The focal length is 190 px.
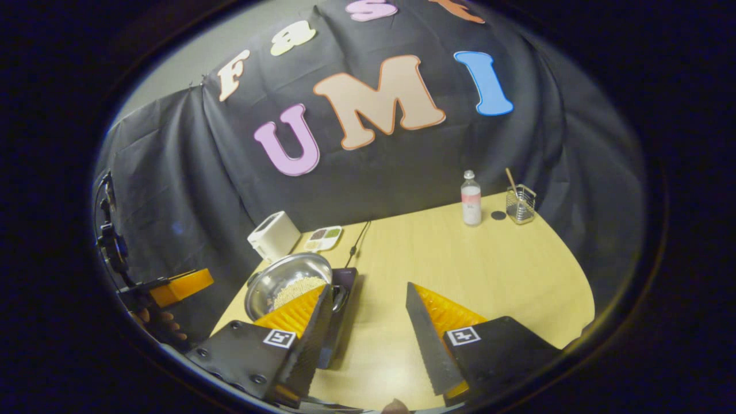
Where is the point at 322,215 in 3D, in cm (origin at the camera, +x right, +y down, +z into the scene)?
(-15.5, 1.4, 59.8)

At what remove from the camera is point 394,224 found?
44.4cm

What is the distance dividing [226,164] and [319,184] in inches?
14.05

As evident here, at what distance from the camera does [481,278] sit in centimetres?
22.2

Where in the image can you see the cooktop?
[339, 314]

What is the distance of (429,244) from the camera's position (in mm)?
336

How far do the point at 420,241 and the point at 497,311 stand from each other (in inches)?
8.51

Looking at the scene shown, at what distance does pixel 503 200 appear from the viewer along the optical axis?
1.255 feet

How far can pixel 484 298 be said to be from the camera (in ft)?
0.624

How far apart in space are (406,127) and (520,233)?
0.395 m

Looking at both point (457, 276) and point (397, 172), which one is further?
point (397, 172)

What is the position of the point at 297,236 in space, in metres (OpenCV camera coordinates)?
(-0.220, 0.086, 0.534)

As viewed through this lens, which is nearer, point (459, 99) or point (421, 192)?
point (459, 99)

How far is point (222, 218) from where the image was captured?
54.7cm

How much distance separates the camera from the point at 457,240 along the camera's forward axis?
32.0 cm

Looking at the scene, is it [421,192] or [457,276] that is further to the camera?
[421,192]

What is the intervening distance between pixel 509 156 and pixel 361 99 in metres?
0.471

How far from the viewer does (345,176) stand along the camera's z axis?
53.5 cm

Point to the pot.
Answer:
[284,276]
